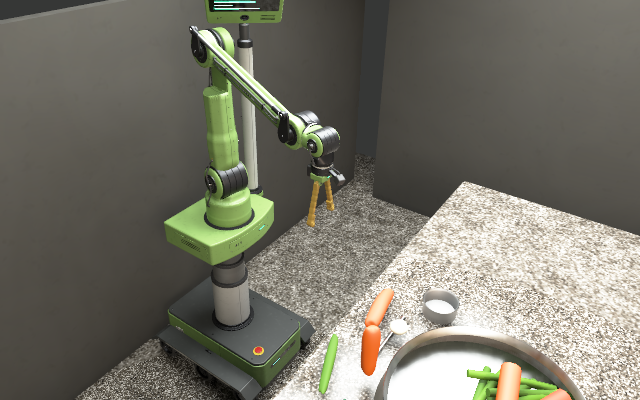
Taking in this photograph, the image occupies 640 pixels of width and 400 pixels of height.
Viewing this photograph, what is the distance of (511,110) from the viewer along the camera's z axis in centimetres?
286.8

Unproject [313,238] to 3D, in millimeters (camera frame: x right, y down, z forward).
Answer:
(-43, 252, 3296)

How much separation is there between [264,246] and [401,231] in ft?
3.030

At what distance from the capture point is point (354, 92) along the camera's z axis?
3.517 metres

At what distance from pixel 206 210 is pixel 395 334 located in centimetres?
89.3

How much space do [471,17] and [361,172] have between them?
158.0cm

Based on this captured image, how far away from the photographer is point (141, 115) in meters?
2.069

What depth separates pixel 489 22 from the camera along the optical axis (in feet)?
8.941

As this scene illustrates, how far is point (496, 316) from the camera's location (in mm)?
1640

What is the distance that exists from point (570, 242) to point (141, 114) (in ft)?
5.905

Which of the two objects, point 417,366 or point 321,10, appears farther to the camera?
point 321,10

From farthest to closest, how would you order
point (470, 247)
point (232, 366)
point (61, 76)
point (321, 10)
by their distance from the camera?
point (321, 10), point (232, 366), point (470, 247), point (61, 76)

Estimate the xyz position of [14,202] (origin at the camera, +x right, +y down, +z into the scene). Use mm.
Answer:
(-1057, 9, 1740)

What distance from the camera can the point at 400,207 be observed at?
3625mm

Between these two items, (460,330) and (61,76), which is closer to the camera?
(460,330)

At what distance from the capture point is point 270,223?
2.143 m

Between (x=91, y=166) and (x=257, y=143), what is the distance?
1.007 meters

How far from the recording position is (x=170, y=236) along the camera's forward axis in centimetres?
201.2

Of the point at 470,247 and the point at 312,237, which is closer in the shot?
the point at 470,247

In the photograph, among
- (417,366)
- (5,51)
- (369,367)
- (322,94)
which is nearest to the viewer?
(369,367)

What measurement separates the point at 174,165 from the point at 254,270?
0.955m

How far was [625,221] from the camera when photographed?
2780 millimetres

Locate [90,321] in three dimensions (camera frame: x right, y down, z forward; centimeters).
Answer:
(-100.1, 53.0, 219.5)
